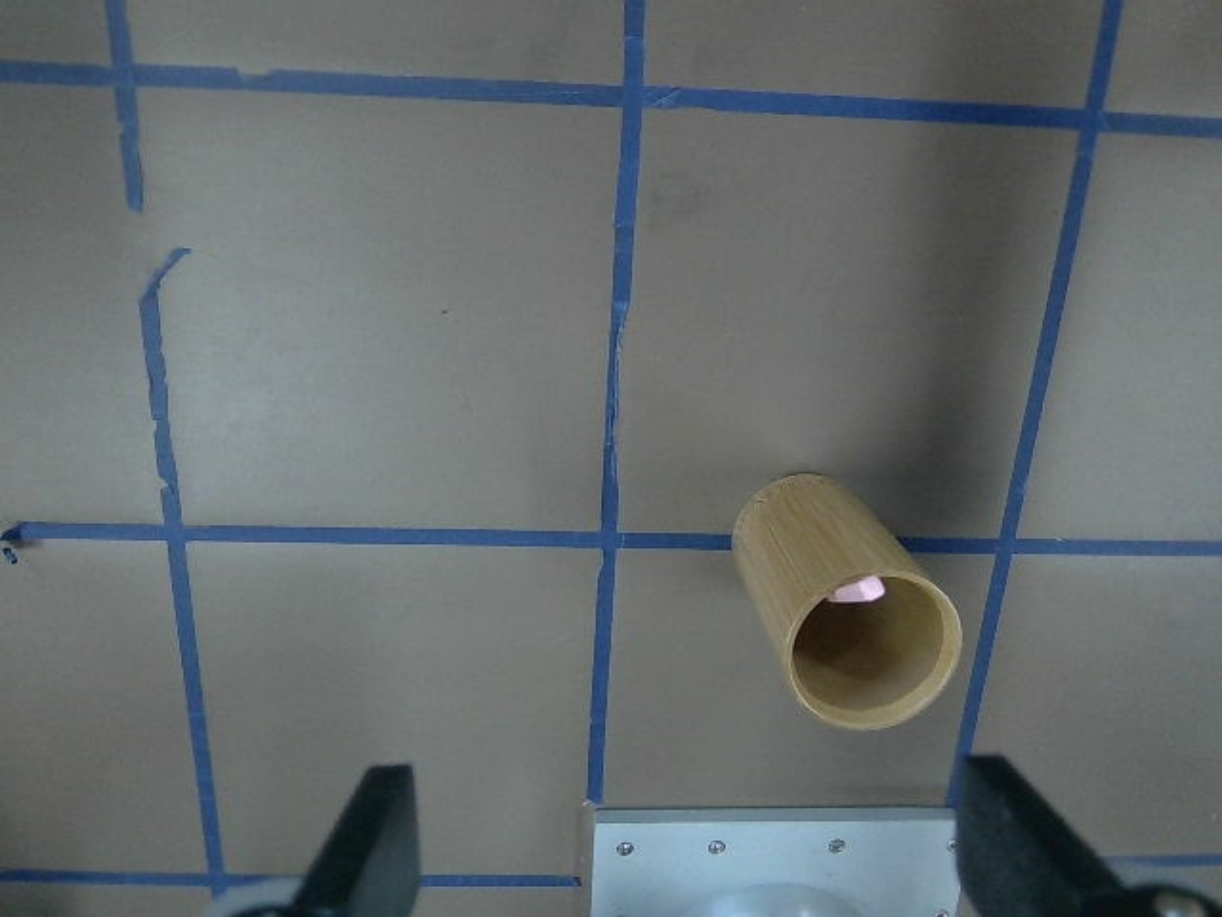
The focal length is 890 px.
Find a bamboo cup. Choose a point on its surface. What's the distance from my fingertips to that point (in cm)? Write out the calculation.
Where the fingertips would meet: at (680, 778), depth ≈ 16.0 cm
Bamboo cup: at (867, 663), depth ≈ 44.7 cm
Ahead = object depth − fingertip depth = 44.7 − 16.0 = 28.7 cm
Right of the fingertips ≈ 11.5 cm
Down from the fingertips ≈ 4.5 cm
Total distance = √(ahead² + right² + down²) = √(28.7² + 11.5² + 4.5²) = 31.2 cm
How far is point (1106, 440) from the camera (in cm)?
51.0
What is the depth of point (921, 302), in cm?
47.9
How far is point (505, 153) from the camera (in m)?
0.444
